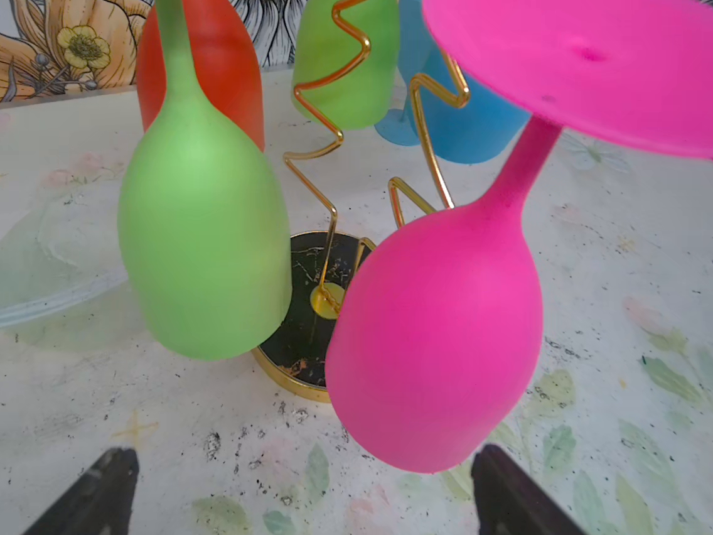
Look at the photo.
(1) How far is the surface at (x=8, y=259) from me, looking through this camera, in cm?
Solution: roughly 36.4 centimeters
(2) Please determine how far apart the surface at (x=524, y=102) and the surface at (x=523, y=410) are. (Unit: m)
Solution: roughly 0.354 meters
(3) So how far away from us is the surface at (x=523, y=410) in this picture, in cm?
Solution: roughly 38.4 centimeters
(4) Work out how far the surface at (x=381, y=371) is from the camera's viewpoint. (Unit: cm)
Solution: roughly 16.6 centimeters
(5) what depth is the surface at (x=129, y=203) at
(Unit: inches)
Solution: roughly 6.3 inches
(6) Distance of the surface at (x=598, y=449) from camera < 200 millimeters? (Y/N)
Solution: N
